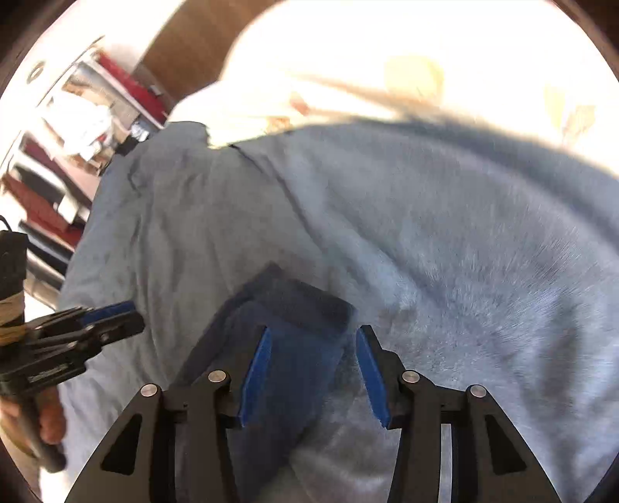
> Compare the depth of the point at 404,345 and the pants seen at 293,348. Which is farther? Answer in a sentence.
In this photo, of the point at 404,345 and the pants seen at 293,348, the more distant one is the pants seen at 293,348.
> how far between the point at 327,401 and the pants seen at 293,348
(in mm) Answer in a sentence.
As the crow flies, the point at 327,401 to the pants seen at 293,348 is 44 millimetres.
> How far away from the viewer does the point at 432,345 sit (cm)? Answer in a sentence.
The point at 432,345 has a depth from the camera of 12.2 centimetres.
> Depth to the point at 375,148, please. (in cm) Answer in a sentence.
The point at 375,148 appears at a camera distance of 16.0 centimetres.
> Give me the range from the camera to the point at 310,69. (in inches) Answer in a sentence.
Seen from the camera, the point at 310,69 lies at a depth of 7.6 inches.
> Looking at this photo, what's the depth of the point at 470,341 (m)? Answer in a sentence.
Looking through the camera, the point at 470,341 is about 0.109 metres away.
